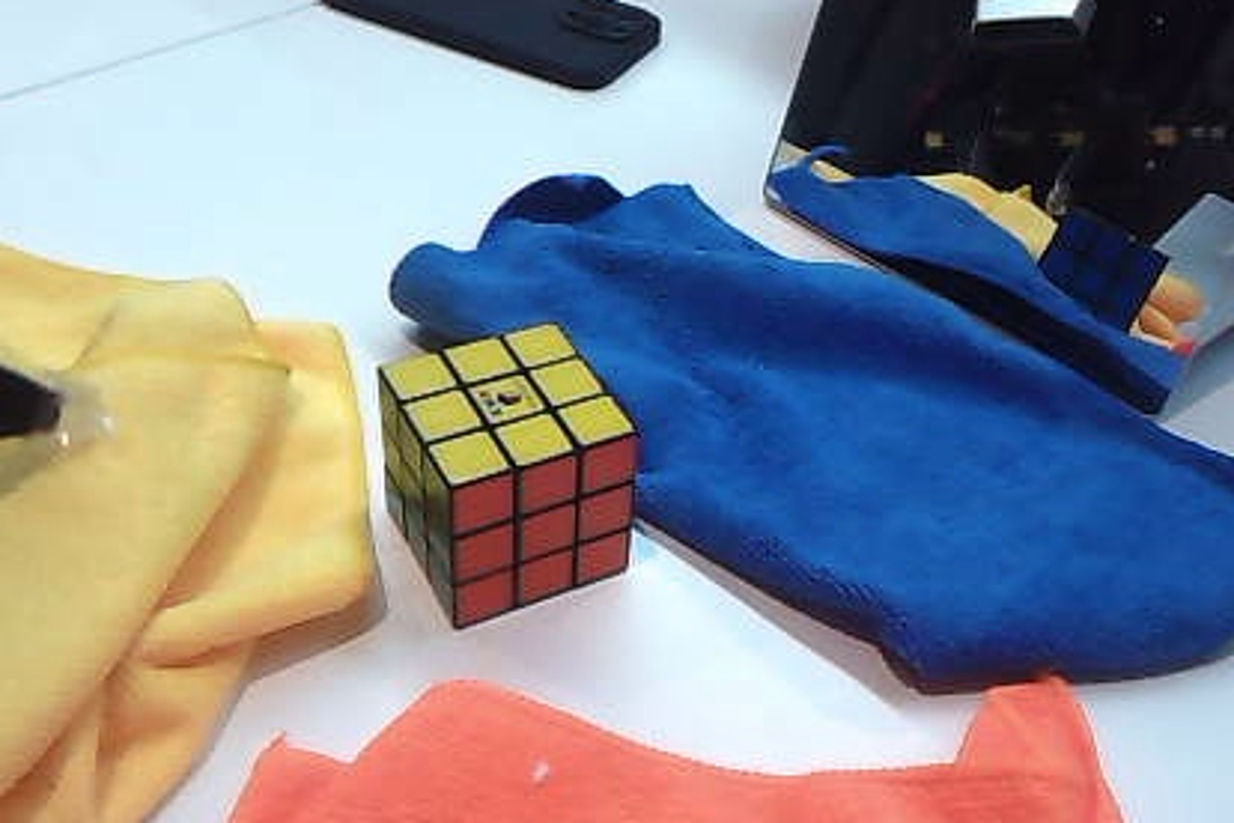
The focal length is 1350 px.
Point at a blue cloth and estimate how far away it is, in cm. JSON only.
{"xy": [856, 445], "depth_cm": 46.3}
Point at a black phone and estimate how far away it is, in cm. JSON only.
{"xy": [558, 34], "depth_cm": 66.5}
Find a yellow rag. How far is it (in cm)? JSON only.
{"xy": [96, 579], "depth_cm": 34.1}
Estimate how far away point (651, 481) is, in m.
0.43
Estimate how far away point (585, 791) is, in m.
0.34
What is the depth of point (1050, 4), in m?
0.51
